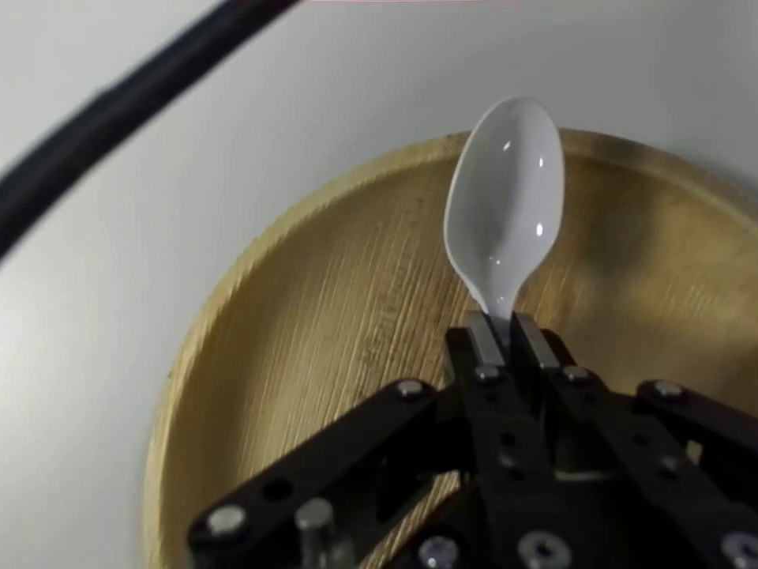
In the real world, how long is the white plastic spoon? 6 centimetres.
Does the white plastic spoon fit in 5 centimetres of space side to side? Yes.
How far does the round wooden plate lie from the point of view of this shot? 21 centimetres.
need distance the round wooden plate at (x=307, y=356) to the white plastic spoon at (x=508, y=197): 10 centimetres.
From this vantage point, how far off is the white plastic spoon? 17 centimetres.
